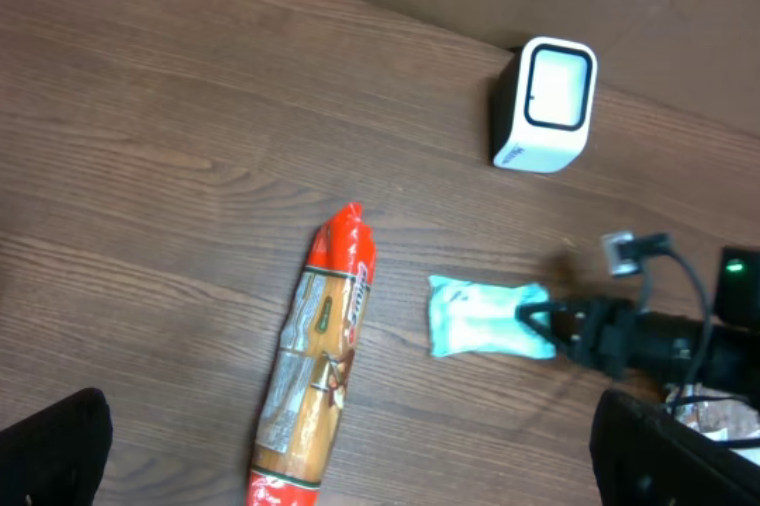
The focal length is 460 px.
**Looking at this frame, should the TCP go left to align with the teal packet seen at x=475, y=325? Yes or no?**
no

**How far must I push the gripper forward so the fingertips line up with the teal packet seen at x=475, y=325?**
Looks like 0.317 m.

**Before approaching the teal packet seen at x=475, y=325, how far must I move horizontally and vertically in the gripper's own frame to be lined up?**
Move 0.133 m to the right and 0.198 m down.

